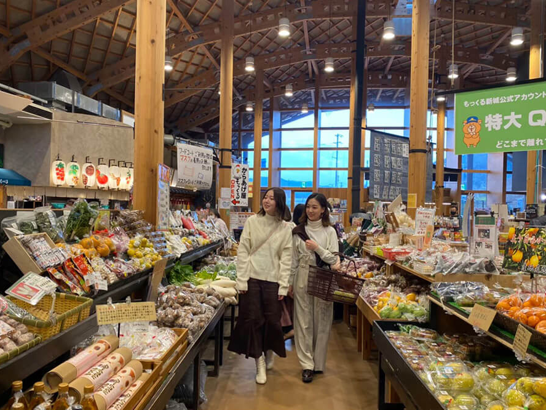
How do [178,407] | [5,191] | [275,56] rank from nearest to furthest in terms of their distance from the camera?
[178,407] → [5,191] → [275,56]

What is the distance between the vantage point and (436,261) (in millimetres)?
3135

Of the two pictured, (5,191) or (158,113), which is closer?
(158,113)

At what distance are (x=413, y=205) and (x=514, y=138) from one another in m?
2.71

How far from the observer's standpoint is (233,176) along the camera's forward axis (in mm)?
9272

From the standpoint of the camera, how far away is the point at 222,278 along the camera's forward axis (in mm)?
4567

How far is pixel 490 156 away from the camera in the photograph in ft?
68.1

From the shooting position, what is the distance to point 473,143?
3.64m

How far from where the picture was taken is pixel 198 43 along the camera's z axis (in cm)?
1172

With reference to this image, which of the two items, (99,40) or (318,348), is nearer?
(318,348)

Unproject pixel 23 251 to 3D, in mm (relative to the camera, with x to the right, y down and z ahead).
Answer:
(-1236, 230, 2074)

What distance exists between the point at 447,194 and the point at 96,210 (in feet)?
58.2

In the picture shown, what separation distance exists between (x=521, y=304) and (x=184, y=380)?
88.9 inches

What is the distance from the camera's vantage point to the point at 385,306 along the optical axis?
11.4 ft

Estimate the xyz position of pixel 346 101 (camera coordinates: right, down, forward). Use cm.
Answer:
(380, -536, 2150)

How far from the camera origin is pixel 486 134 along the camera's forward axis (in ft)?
11.5

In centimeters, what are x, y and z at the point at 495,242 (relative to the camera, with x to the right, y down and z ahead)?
(163, 27, 303)

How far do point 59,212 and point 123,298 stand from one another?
2.60 feet

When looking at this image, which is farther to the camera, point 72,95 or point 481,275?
point 72,95

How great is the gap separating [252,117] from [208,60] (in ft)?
27.8

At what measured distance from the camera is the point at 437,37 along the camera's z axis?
1540 cm

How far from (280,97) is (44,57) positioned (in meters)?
12.4

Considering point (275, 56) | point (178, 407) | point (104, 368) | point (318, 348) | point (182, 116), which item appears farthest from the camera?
point (182, 116)
